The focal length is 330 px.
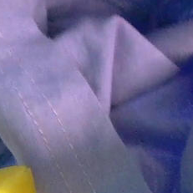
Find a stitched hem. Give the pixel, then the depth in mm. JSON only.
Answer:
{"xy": [43, 115], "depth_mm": 94}

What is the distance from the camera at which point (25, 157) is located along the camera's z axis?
0.097 m

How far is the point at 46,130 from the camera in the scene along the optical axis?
0.094 metres

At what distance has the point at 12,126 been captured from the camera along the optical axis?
95 mm

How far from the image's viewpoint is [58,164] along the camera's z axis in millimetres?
94

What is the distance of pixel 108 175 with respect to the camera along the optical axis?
9.1 centimetres

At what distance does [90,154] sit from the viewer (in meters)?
0.093

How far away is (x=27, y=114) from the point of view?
9.4 cm

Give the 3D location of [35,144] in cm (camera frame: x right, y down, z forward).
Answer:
(-1.6, 1.3, 9.5)

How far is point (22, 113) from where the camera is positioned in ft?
0.310
